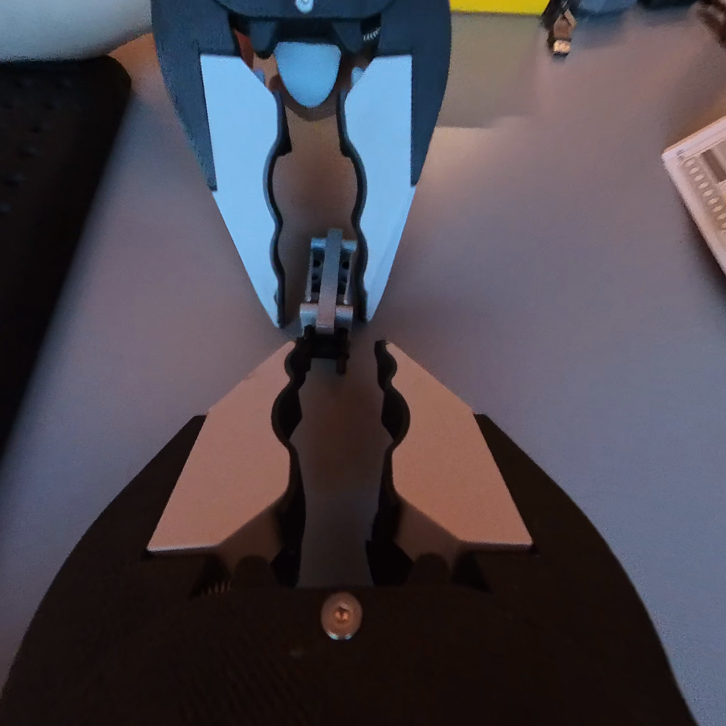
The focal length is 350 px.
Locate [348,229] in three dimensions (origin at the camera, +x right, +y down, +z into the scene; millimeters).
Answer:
(-10, -78, 208)

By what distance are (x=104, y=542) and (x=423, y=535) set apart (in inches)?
2.35

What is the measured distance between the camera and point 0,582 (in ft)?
0.390

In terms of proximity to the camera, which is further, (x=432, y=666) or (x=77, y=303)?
(x=77, y=303)

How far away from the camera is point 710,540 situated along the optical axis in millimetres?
150

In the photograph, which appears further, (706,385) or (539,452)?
(706,385)

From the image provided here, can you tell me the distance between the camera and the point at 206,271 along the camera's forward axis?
18.6 cm

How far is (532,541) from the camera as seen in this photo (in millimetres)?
64

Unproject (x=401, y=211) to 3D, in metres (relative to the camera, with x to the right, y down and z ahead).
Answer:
(0.015, -0.062, 0.147)

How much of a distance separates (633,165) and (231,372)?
11.80 inches

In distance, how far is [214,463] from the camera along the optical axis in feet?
0.254

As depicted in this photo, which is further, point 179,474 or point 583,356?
point 583,356

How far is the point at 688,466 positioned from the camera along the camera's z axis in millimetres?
163

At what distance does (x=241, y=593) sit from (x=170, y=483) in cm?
3.3

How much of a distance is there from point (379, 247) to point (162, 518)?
0.127 meters

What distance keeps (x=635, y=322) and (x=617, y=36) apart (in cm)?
31.2

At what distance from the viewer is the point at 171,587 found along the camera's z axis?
55mm

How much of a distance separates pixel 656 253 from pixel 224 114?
9.65 inches

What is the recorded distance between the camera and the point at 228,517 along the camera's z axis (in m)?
0.066

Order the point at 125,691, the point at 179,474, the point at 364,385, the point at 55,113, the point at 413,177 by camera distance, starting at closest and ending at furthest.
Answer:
the point at 125,691 → the point at 179,474 → the point at 413,177 → the point at 364,385 → the point at 55,113

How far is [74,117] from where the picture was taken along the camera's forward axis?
20.2cm

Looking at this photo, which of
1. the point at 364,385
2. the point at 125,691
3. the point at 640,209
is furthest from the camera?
the point at 640,209

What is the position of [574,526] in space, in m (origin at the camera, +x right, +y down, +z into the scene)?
(0.040, 0.031, 0.067)
